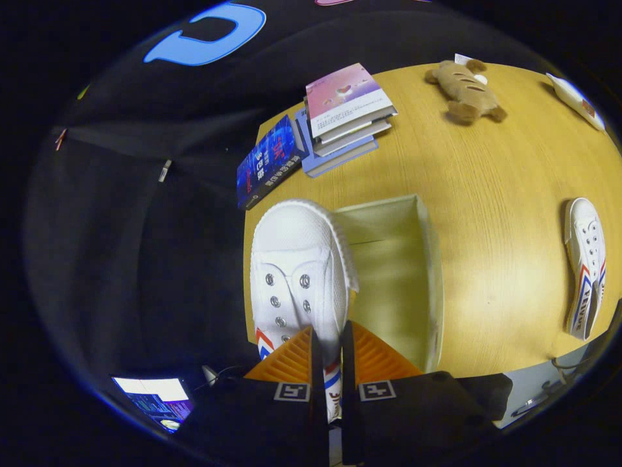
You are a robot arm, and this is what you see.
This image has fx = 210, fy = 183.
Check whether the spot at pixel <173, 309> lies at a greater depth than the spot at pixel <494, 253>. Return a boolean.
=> True
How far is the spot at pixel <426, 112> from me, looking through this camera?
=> 322 millimetres
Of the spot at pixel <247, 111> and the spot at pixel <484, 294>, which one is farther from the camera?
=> The spot at pixel <247, 111>
